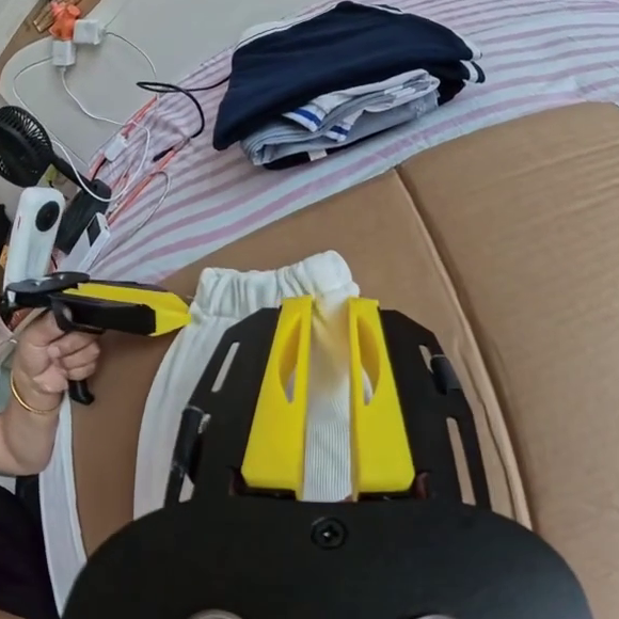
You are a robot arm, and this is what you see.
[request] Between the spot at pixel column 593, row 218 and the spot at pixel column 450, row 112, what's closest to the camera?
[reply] the spot at pixel column 593, row 218
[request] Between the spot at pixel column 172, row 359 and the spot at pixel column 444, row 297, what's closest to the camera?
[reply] the spot at pixel column 444, row 297
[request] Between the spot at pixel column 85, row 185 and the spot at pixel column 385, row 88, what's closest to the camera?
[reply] the spot at pixel column 385, row 88
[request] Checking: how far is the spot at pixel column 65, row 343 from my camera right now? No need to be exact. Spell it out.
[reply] thirty-three centimetres
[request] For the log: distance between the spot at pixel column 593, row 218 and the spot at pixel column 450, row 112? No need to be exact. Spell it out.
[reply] twenty-four centimetres
